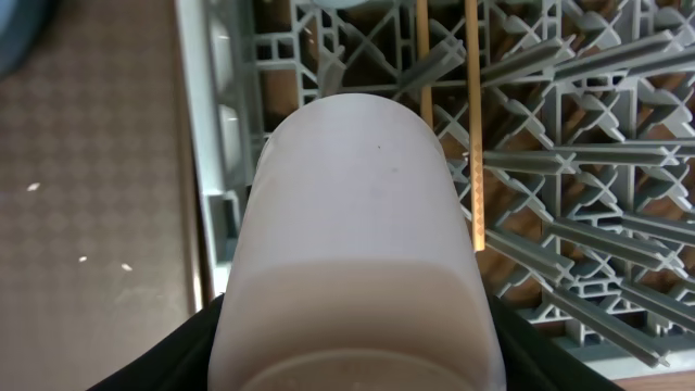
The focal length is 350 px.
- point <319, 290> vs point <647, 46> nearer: point <319, 290>
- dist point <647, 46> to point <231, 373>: 22.4 cm
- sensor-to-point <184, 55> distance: 13.7 cm
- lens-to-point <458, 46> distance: 15.3 cm
